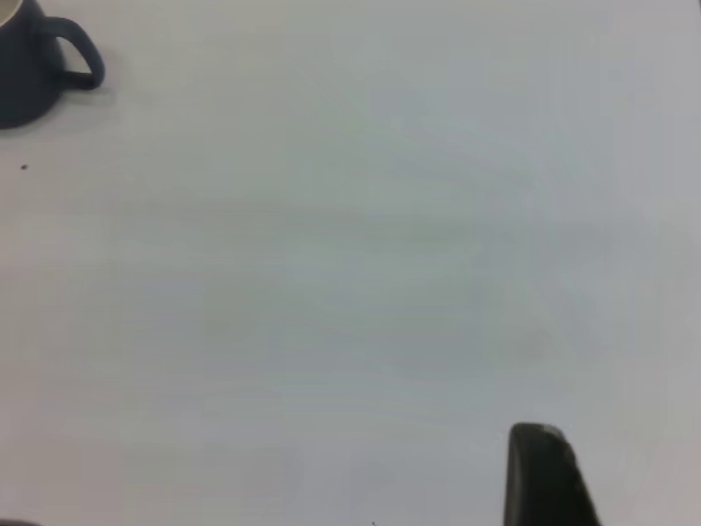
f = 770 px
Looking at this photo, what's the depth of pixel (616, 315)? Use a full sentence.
The distance from the camera to pixel (616, 315) comes out to 52.3 centimeters.
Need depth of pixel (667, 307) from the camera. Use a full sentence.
The camera sees pixel (667, 307) at a depth of 52.7 centimeters.
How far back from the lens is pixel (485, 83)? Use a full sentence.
The camera sees pixel (485, 83) at a depth of 62.0 centimeters.
